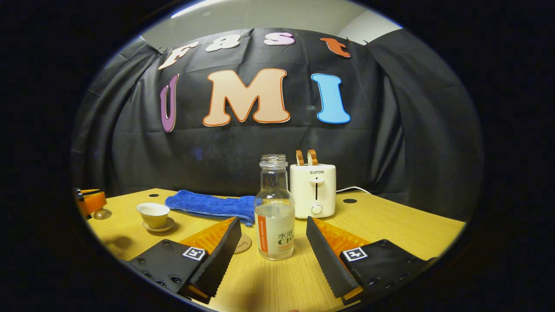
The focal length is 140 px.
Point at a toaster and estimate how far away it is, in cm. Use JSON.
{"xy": [311, 178], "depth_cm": 36.2}
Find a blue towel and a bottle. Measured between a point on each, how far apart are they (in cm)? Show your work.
Blue towel: pixel (201, 205), depth ≈ 36.3 cm
Bottle: pixel (274, 203), depth ≈ 19.3 cm
Offset across the image ≈ 25.0 cm
Depth offset = 36.3 - 19.3 = 17.0 cm
Total distance = √(offset across the image² + depth offset²) = √(25.0² + 17.0²) = 30.2 cm
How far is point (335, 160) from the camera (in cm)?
60.8
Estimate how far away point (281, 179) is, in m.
0.207
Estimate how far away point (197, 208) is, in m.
0.346
